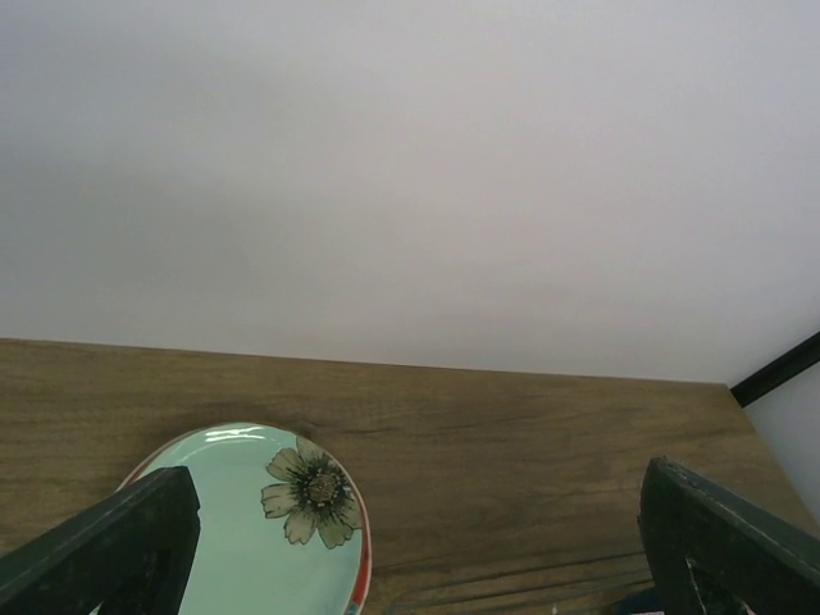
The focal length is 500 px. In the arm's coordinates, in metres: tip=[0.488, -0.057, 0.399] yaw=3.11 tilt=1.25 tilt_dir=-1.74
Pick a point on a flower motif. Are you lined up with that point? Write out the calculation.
Flower motif: pixel (314, 496)
Spot straight below the gripper: below the picture
Offset right in the picture ≈ 0.041 m
Offset up in the picture ≈ 0.158 m
Picture right, in the arm's axes = (cos(yaw), sin(yaw)) = (cos(3.11), sin(3.11)) = (-1.000, 0.032)
Picture up, in the arm's axes = (-sin(yaw), cos(yaw)) = (-0.032, -1.000)
Move = offset right × picture right + offset up × picture up = 0.041 × (-1.000, 0.032) + 0.158 × (-0.032, -1.000) = (-0.046, -0.157) m
New position = tip + move = (0.488, -0.057) + (-0.046, -0.157) = (0.442, -0.214) m
Length of the move = √((-0.046)² + (-0.157)²) = 0.164 m
Lined up (within 0.02 m)? 0.164 ≥ 0.02, so no
